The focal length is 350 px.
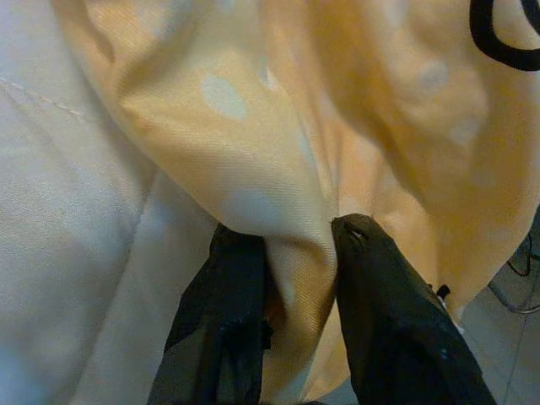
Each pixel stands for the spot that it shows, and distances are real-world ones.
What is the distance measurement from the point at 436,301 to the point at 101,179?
81mm

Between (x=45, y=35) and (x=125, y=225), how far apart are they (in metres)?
0.048

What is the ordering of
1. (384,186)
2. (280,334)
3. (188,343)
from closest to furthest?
(188,343) < (280,334) < (384,186)

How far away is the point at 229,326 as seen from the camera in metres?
0.061

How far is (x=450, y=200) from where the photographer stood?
5.74 inches

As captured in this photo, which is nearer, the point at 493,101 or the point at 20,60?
the point at 20,60

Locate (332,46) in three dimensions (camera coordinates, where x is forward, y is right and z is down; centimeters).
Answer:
(10.7, 2.0, -4.9)

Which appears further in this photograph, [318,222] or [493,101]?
[493,101]

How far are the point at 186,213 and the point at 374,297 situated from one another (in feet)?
0.180

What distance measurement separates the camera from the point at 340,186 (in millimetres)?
128

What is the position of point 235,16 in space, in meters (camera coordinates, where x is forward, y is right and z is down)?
(0.072, -0.007, -0.039)

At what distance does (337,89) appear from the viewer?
0.382 ft

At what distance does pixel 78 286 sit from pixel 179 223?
0.030 metres

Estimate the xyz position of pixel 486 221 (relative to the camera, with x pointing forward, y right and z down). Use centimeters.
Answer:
(14.0, 9.0, 0.7)

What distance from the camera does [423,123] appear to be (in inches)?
4.66

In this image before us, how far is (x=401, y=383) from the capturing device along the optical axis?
61 mm

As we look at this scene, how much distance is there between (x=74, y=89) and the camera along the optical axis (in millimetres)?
81

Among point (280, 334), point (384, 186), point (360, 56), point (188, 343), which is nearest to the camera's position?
point (188, 343)

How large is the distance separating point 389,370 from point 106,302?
2.93 inches

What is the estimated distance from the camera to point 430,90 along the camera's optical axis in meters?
0.109

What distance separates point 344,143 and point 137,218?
0.076 m

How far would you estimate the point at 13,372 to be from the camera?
8.3cm

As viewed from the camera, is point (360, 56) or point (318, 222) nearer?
point (318, 222)
